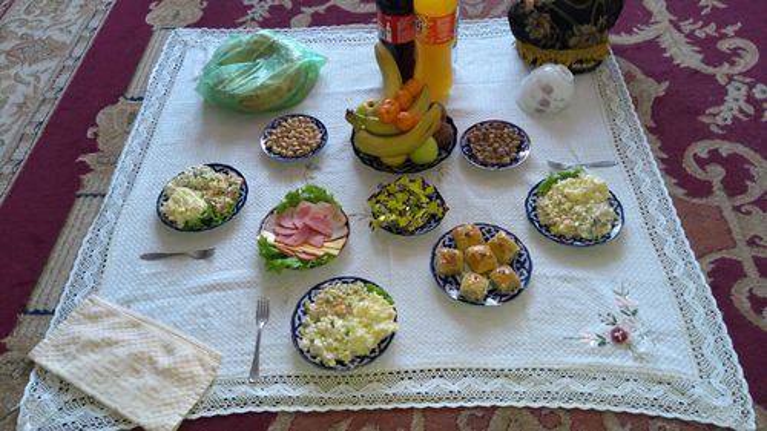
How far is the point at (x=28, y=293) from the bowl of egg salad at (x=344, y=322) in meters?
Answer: 0.70
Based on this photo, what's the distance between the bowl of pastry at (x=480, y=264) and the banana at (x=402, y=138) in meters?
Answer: 0.36
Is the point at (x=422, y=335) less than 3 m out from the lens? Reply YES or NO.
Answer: YES
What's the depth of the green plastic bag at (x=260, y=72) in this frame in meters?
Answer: 2.51
